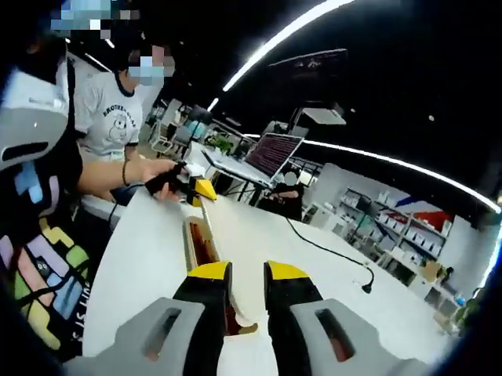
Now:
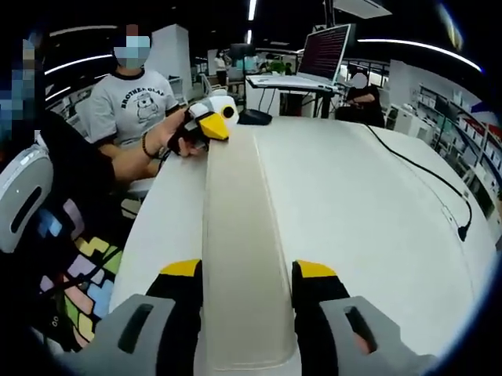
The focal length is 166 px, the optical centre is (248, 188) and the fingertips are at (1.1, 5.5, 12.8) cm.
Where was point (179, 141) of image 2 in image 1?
[164, 185]
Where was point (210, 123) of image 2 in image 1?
[205, 185]
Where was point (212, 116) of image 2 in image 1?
[205, 180]
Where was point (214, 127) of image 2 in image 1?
[208, 189]
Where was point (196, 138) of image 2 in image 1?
[178, 188]
